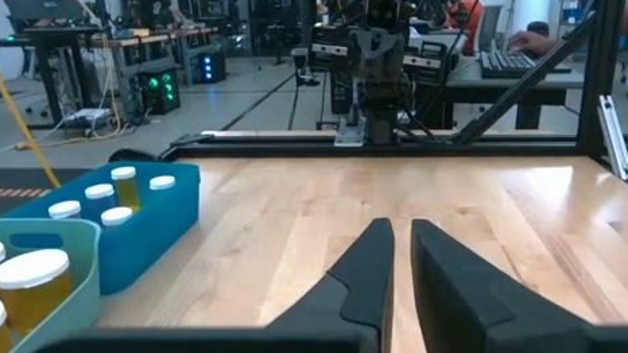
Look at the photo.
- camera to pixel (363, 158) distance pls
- Around 29.3 in.
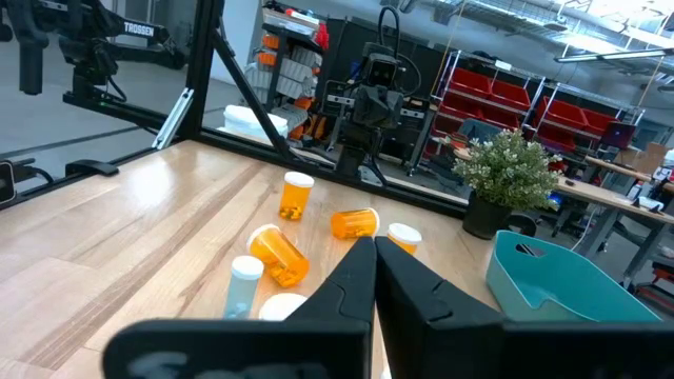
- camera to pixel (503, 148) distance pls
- Around 24.5 in.
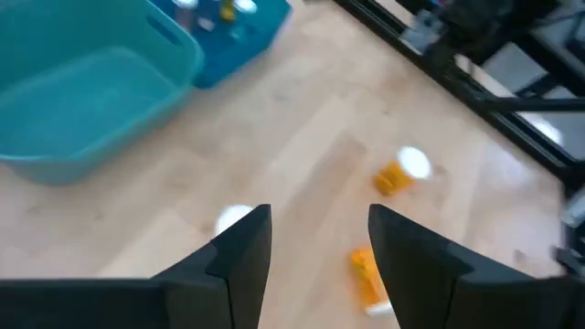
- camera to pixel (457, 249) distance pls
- Around 2.8 in.
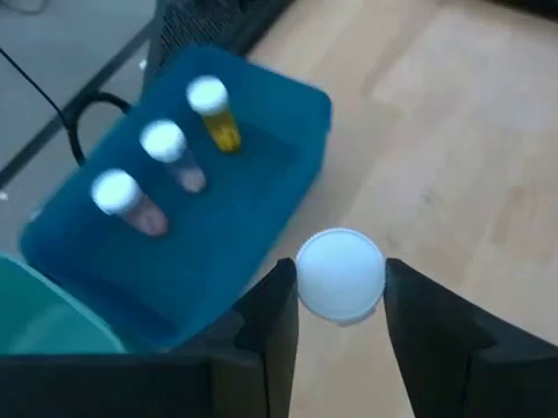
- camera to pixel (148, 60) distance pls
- Around 30.3 in.
